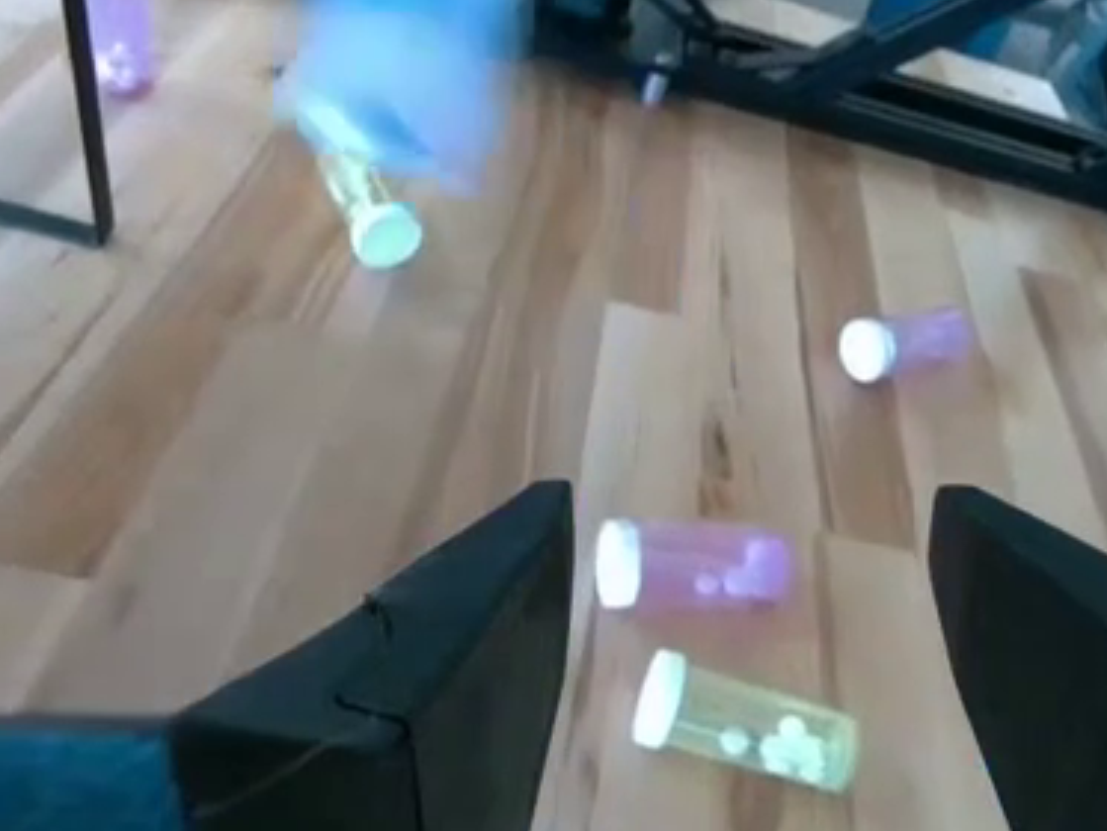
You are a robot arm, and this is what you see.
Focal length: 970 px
To pick up the pink bottle seen at <672, 565>, how wide is it across? -> 2.8 cm, roughly.
Could you tell me how long the pink bottle seen at <672, 565> is in the real world? -> Estimated 6.5 cm.
